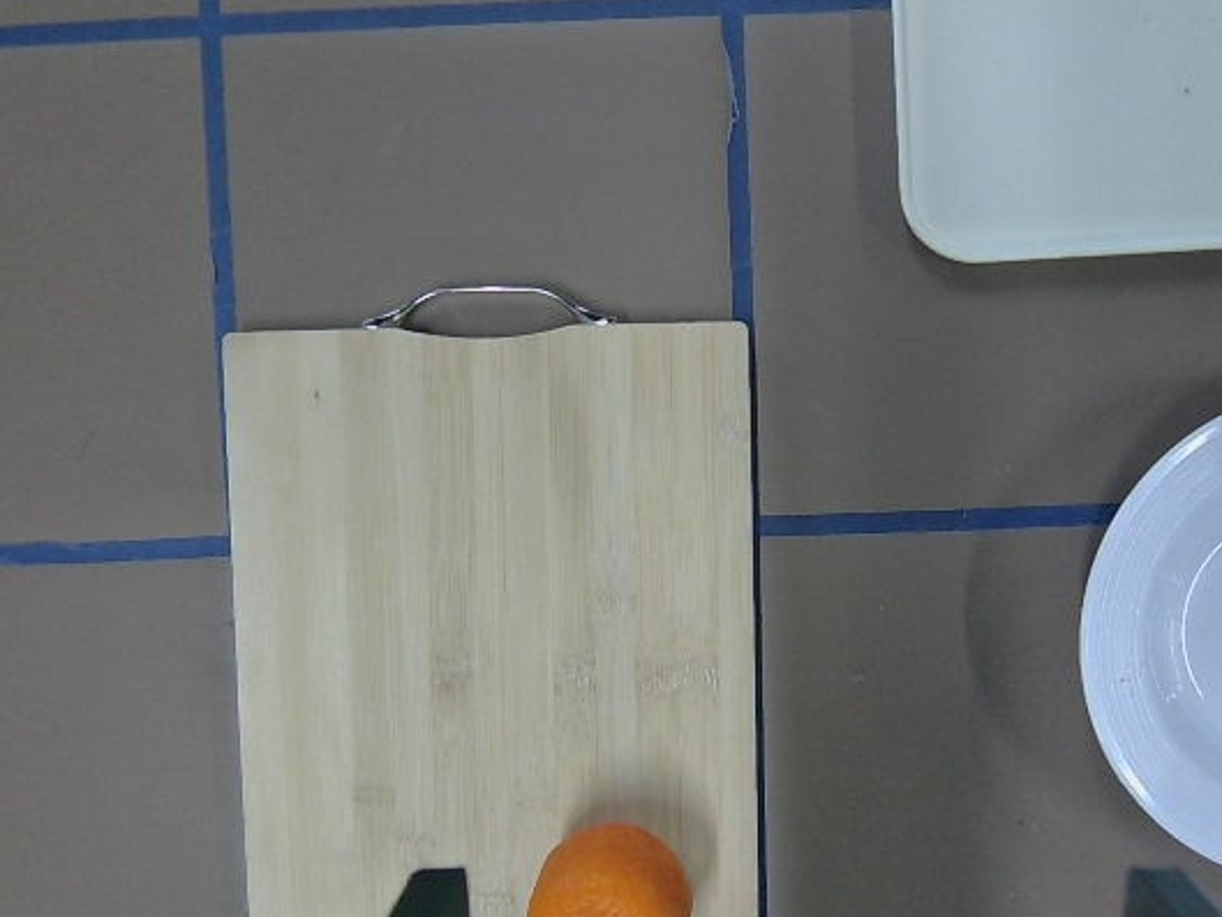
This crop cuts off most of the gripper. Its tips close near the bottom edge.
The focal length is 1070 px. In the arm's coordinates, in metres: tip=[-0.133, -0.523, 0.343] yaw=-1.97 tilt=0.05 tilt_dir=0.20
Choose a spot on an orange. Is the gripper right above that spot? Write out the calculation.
Orange: pixel (611, 899)
Spot straight below the gripper: (747, 593)
Error right in the image ~ -0.060 m
Error up in the image ~ -0.121 m
Image right, in the arm's axes = (cos(yaw), sin(yaw)) = (cos(-1.97), sin(-1.97)) = (-0.389, -0.921)
Image up, in the arm's axes = (-sin(yaw), cos(yaw)) = (0.921, -0.389)
Move = error right * image right + error up * image up = -0.060 * (-0.389, -0.921) + (-0.121) * (0.921, -0.389) = (-0.088, 0.102) m
Goal = tip + move = (-0.133, -0.523) + (-0.088, 0.102) = (-0.221, -0.421) m
Distance to move = sqrt((-0.088)**2 + 0.102**2) = 0.135 m
Lined up (within 0.02 m)? 0.135 >= 0.02, so no
